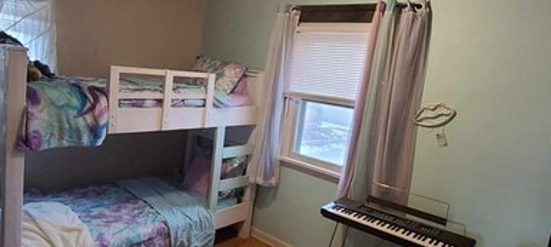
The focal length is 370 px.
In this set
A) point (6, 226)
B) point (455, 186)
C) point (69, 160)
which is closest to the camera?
point (6, 226)

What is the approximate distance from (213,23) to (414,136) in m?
2.04

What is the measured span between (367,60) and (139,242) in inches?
74.1

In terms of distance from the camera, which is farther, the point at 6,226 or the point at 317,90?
the point at 317,90

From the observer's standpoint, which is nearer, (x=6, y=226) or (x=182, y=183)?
(x=6, y=226)

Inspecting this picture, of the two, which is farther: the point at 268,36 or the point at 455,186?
the point at 268,36

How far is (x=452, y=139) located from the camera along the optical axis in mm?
2227

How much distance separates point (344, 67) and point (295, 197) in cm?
108

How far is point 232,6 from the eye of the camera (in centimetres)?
324

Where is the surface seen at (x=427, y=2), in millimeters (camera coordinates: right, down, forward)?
(892, -722, 2253)

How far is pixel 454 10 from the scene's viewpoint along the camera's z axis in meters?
2.19

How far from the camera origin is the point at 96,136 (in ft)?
6.24

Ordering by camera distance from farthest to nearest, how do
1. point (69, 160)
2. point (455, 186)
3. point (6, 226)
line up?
point (69, 160)
point (455, 186)
point (6, 226)

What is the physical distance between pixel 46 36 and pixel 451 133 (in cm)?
264

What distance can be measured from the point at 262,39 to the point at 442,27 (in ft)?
4.46

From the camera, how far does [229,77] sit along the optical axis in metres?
2.90

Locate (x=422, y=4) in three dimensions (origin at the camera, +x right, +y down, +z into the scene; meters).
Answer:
(0.87, -0.71, 2.27)

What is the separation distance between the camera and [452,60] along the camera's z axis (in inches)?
86.7

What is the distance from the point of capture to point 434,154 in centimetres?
230

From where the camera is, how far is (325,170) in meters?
2.76

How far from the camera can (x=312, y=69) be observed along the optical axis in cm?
280

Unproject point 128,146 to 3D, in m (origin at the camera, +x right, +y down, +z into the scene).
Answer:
(-1.27, 0.19, 3.10)

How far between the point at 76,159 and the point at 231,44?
5.19 ft
